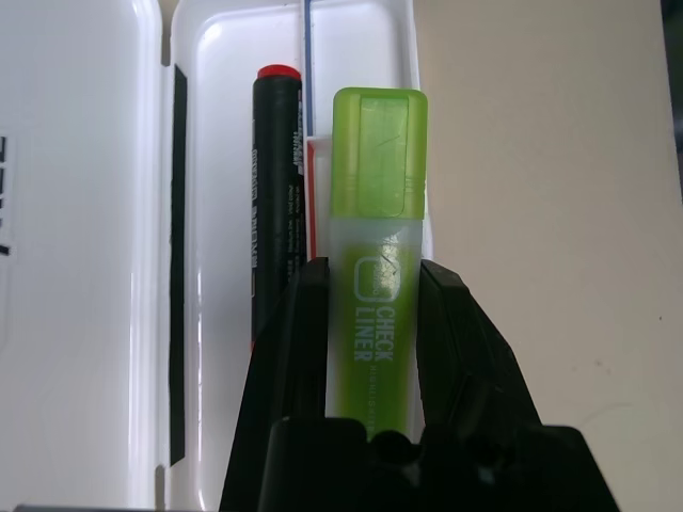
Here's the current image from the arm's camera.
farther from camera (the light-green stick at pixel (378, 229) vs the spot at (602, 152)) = The spot at (602, 152)
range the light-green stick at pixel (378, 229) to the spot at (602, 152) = 93 millimetres
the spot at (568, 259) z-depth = 140 millimetres
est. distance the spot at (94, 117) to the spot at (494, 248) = 136 millimetres
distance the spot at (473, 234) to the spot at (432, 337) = 60 millimetres
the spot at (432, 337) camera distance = 96 millimetres
